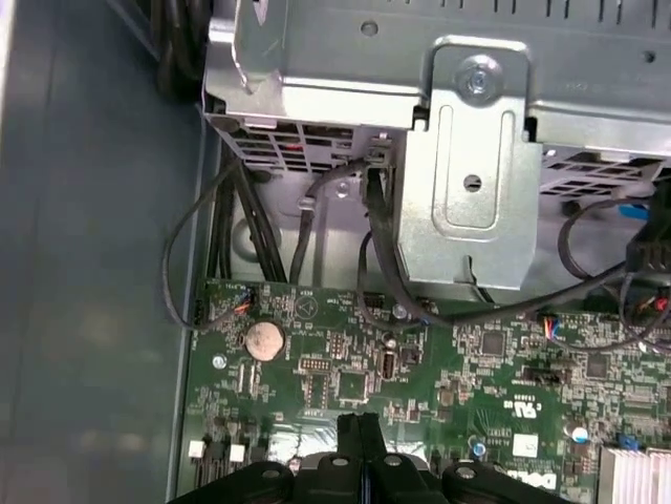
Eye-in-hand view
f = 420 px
[INFO] camera depth of the board at (347, 362): 226 millimetres
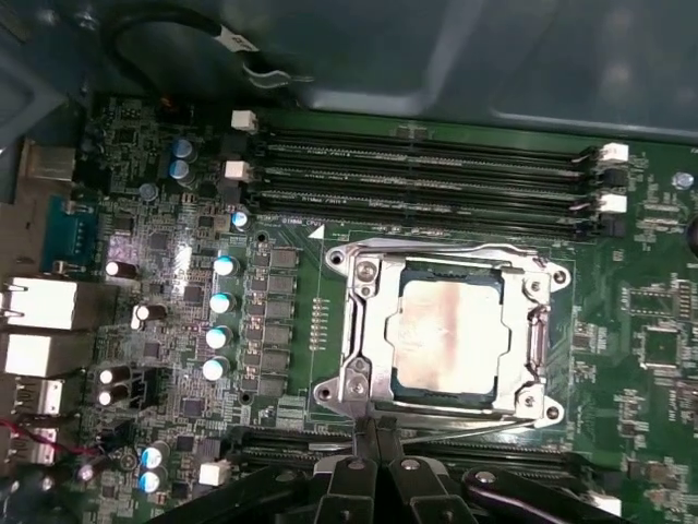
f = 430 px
[INFO] camera depth of the cpu at (449, 333): 173 millimetres
